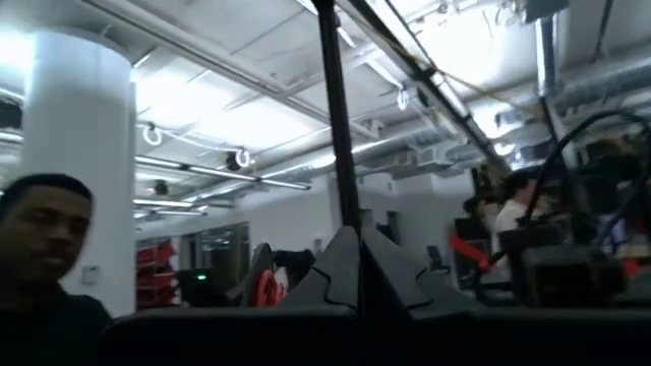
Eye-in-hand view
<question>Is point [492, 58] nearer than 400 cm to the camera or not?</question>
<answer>Yep</answer>
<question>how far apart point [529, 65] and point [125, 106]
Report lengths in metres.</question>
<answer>Estimated: 3.425 m.</answer>
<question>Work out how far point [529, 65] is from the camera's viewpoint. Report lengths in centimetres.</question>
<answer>I'd say 306.9 cm.</answer>
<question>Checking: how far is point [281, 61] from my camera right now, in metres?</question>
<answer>I'd say 2.638 m.</answer>
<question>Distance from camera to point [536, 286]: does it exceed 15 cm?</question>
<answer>Yep</answer>
